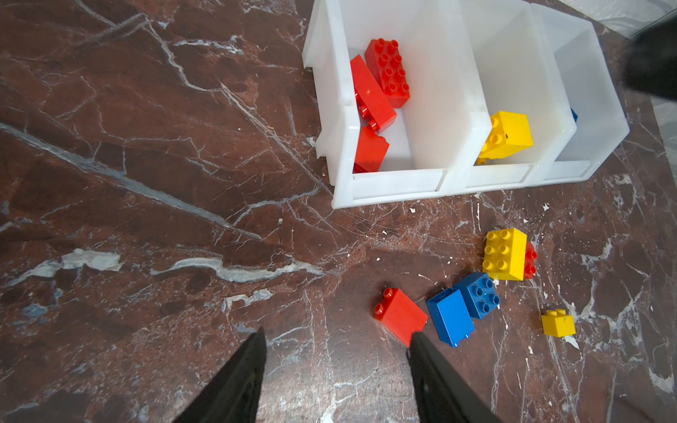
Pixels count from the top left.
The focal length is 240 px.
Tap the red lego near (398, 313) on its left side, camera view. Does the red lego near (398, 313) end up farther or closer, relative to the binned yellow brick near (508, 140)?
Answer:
closer
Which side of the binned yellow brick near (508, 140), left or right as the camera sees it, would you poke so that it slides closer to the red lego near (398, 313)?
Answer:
right
